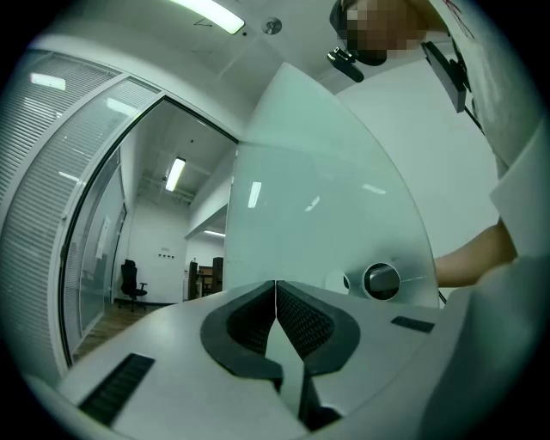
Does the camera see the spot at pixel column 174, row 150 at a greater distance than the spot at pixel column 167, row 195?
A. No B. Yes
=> A
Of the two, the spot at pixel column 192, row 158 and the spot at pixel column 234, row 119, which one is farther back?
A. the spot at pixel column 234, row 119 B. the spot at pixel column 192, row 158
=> B
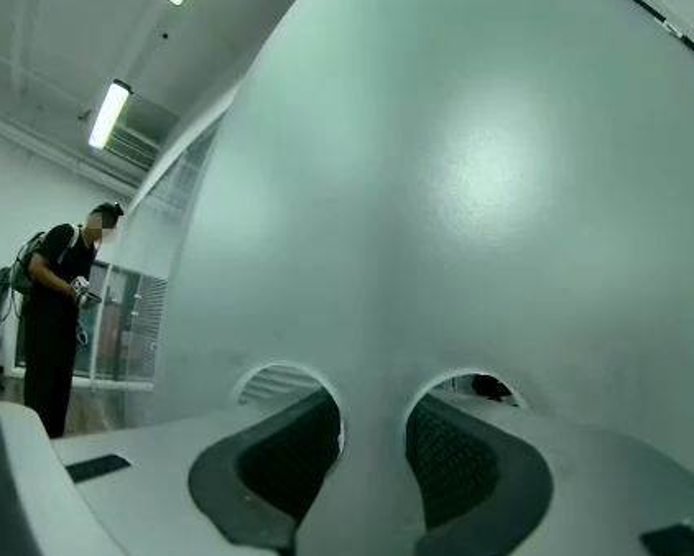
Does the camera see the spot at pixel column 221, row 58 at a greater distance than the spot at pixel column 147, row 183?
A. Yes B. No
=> B
